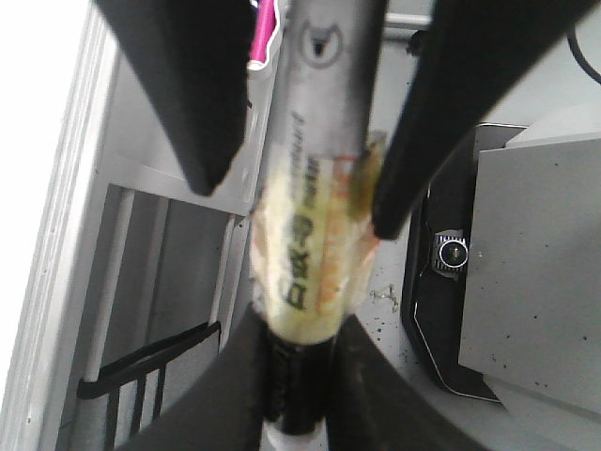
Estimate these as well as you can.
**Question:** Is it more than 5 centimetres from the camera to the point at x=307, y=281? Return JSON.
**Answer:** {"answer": true}

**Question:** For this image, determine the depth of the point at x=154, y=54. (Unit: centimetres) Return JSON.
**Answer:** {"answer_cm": 6.3}

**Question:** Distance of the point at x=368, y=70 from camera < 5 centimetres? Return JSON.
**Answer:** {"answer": false}

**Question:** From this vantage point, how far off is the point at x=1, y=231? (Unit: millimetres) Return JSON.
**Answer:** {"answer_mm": 204}

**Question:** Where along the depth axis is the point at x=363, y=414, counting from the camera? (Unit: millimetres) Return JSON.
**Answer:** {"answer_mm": 69}

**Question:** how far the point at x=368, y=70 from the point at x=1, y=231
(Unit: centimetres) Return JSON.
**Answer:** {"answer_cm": 19.7}

